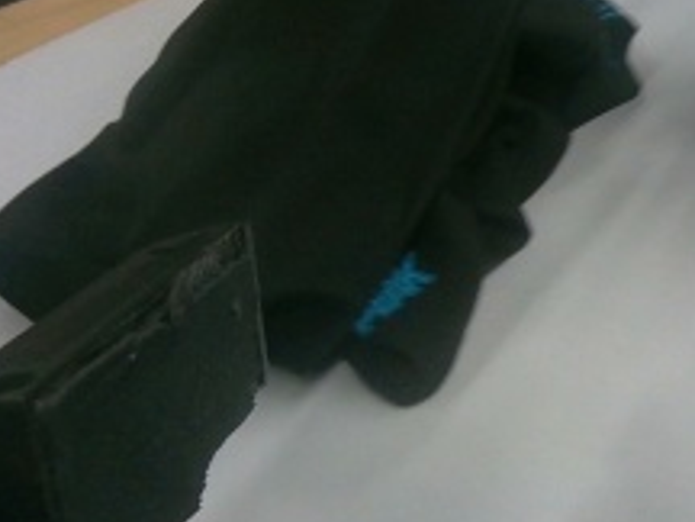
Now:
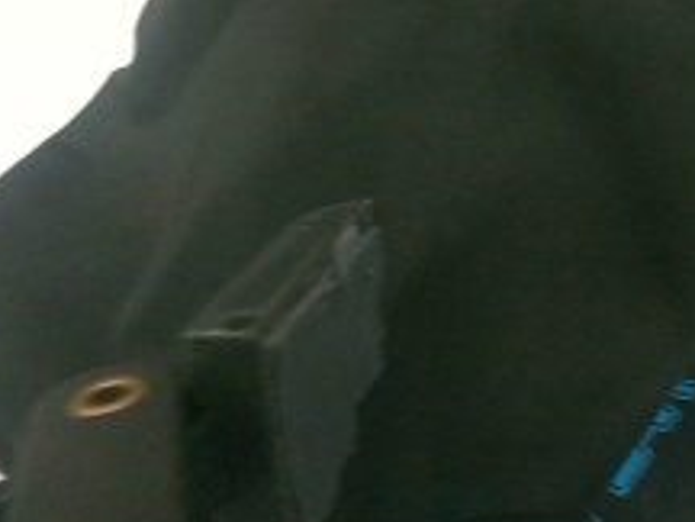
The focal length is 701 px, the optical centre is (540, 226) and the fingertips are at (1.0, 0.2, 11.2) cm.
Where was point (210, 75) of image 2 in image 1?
[175, 120]
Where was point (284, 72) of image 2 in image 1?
[214, 125]
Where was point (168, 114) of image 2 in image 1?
[145, 147]
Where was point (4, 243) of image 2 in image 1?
[49, 210]
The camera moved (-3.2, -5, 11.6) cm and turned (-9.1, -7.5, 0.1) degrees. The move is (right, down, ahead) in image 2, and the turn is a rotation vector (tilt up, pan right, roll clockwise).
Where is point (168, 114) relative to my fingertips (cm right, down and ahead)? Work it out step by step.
Match in image 1: (145, 147)
Lens distortion: small
Corrected for the turn = (145, 147) rotated by (9.1, 7.5, -0.1) degrees = (248, 40)
Disparity in x = 248 − 168 = 80 px
Pixels from centre = 248 − 540 = -292 px
Depth = (focal length × move right − pixels from centre × move ahead) ÷ disparity = (701 × (-3.2) − (-292) × 11.6) ÷ 80 = (-2243.2 − (-3387.2)) ÷ 80 = 1144 ÷ 80 = 14.3 cm
Right of the camera = (x − centre x) × depth ÷ focal length = (168 − 540) × 14.3 ÷ 701 = -7.6 cm
Down from the camera = (y − centre y) × depth ÷ focal length = (114 − 226) × 14.3 ÷ 701 = -2.3 cm
Offset = (right, down, depth) − fingertips = (-7.6, -2.3, 14.3) − (1.0, 0.2, 11.2) = (-8.6, -2.5, 3.1) cm
Is that point where the fingertips would close? no
